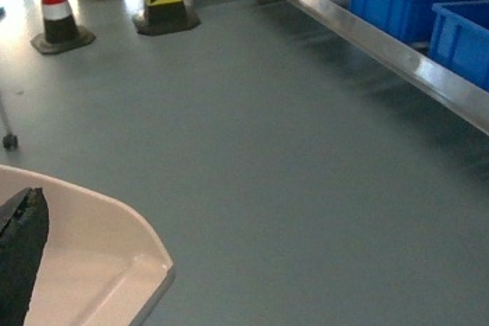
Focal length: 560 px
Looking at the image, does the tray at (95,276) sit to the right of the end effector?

No

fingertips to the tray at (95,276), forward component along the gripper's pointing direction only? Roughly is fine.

About 4 in

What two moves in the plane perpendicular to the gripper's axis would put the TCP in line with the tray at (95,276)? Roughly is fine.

3 in left and 6 in down

